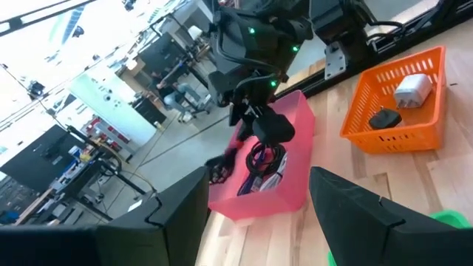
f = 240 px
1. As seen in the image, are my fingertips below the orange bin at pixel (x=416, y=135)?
yes
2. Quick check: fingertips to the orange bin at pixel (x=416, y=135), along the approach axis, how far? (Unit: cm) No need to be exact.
roughly 16 cm
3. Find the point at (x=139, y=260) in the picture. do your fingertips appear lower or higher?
higher
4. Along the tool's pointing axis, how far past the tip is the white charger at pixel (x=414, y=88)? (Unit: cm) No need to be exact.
roughly 24 cm
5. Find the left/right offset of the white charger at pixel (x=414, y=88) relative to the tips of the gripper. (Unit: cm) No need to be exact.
23 cm to the right
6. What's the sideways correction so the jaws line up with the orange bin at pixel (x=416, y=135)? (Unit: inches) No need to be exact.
8 in to the right
